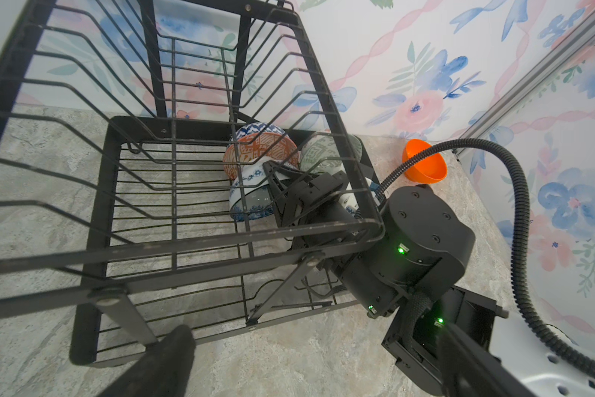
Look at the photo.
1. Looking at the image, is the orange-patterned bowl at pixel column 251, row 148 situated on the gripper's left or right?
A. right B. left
B.
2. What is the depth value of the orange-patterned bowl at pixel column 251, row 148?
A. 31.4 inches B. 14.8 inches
B.
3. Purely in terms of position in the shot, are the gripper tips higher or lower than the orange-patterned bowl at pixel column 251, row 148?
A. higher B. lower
B.
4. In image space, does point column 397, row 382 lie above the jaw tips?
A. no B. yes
A.
